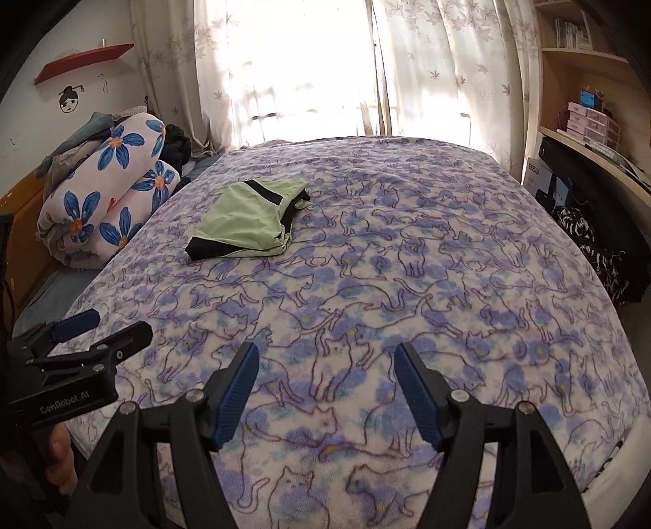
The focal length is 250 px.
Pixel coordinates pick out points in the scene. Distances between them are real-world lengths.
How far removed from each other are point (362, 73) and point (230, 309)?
128.7 cm

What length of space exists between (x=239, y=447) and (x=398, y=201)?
25.58 inches

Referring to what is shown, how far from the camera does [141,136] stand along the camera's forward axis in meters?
0.640

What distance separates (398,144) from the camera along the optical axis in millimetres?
1004

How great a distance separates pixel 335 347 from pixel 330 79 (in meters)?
1.347

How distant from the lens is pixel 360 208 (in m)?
0.626

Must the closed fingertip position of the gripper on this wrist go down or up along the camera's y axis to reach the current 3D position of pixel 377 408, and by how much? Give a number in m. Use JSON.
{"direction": "down", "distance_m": 0.118}

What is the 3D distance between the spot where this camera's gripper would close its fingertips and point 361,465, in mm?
188

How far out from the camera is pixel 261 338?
369mm

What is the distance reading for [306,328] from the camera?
379 mm

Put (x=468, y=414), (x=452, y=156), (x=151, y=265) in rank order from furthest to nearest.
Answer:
(x=452, y=156), (x=151, y=265), (x=468, y=414)

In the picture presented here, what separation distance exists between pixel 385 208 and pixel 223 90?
1.262 meters

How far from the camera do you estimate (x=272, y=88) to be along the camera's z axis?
1.089m

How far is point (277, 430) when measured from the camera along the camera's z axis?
0.843 feet

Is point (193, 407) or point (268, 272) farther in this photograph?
point (268, 272)

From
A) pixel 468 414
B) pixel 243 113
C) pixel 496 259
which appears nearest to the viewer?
pixel 468 414

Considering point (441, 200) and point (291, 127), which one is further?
point (291, 127)

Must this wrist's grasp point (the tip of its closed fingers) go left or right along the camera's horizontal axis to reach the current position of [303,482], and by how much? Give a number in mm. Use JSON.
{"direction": "left", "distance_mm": 26}

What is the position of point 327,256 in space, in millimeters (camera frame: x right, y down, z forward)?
(2, -48, 503)

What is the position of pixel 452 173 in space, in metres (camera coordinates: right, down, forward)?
(0.436, -0.369, 0.729)

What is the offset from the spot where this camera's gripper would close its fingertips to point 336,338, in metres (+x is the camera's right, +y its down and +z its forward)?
(0.013, 0.048, 0.232)

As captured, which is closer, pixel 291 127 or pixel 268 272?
pixel 268 272

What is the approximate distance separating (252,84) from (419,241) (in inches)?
53.03

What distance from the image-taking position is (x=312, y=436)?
0.249 meters

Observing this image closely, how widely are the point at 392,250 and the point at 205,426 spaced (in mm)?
478

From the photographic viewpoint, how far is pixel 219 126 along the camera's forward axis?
1193 millimetres

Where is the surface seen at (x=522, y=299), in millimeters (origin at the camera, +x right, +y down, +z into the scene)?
(362, 35, 356)
